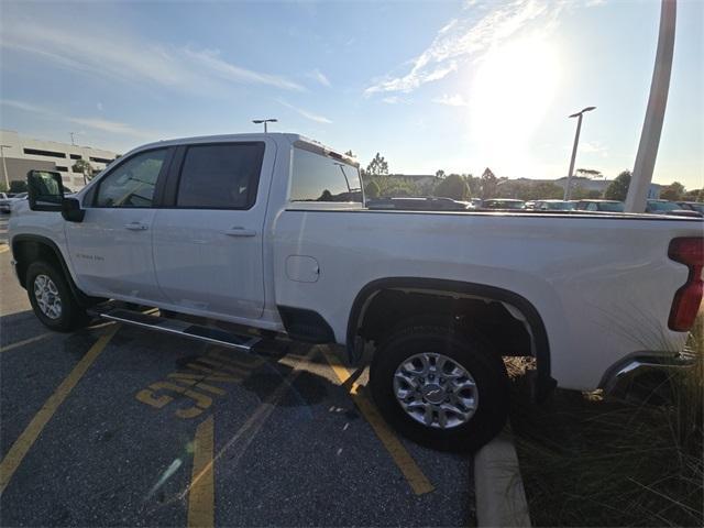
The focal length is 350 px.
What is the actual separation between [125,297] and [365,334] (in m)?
2.68

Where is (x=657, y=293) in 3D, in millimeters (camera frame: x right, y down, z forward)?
(1572, 150, 1781)

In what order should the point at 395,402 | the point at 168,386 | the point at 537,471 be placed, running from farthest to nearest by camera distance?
1. the point at 168,386
2. the point at 395,402
3. the point at 537,471

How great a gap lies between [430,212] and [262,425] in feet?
6.55

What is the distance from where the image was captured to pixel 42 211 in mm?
3797

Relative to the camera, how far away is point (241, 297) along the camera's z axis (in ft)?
9.37

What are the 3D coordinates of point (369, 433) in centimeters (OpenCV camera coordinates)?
(13, 127, 257)

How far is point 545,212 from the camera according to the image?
2.17 m

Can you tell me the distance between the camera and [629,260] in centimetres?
178

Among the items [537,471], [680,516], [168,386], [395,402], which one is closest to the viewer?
[680,516]

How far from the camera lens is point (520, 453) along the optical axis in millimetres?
2221

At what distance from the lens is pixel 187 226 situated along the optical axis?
116 inches

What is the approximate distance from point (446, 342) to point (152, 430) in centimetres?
222

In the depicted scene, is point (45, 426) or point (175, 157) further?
point (175, 157)

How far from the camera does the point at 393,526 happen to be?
1854 millimetres

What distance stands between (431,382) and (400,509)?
2.44 feet

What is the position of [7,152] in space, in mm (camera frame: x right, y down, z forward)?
(-66938, -21672, 67125)

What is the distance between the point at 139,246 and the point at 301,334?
186 cm

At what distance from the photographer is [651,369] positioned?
184 cm

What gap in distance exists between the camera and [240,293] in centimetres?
285

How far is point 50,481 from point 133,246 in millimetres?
1926

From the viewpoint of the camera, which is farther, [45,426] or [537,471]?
[45,426]

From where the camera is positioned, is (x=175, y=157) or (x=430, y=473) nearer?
(x=430, y=473)
